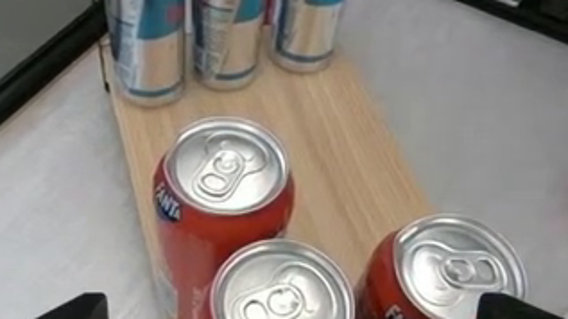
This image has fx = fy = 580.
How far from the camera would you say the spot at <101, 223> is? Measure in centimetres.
41.2 centimetres
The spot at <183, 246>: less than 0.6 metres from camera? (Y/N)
Y
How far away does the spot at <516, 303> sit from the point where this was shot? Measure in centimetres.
10.1 centimetres
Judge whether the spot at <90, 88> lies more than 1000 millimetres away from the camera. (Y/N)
N
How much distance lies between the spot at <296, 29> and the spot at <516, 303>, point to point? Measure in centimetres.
37.1 centimetres
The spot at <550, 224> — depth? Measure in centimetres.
47.4 centimetres
